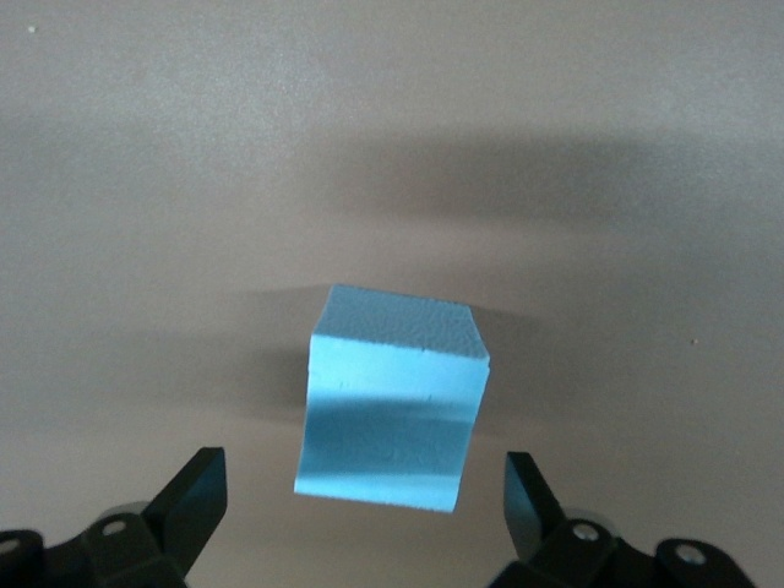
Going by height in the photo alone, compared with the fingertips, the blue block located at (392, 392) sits higher.
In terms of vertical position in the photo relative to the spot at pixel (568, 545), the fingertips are further up.
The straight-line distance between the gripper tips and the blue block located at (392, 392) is 0.04 m.
